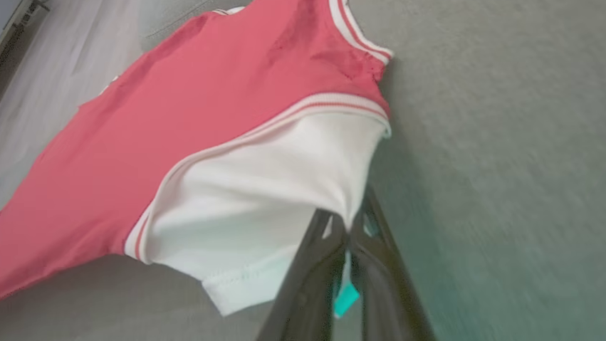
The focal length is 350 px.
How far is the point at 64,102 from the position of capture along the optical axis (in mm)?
1646

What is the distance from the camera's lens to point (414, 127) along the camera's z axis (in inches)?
7.45

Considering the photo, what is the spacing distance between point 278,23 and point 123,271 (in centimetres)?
21.3

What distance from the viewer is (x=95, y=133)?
1.210ft

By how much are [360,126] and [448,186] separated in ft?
0.203

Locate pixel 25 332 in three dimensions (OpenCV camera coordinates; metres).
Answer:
(-0.216, 0.127, 0.292)

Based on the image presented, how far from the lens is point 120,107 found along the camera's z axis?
0.376m

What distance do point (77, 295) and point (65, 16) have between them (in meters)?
2.759

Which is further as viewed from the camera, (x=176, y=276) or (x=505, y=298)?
(x=176, y=276)

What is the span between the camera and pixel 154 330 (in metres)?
0.223

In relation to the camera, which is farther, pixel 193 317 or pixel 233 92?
pixel 233 92

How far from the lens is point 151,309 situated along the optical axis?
231 mm

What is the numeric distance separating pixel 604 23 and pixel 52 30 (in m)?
2.982

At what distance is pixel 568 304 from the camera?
0.412ft

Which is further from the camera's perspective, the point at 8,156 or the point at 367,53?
the point at 8,156

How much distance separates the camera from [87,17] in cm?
211.7

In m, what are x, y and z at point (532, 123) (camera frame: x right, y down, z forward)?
(0.111, -0.023, 0.159)
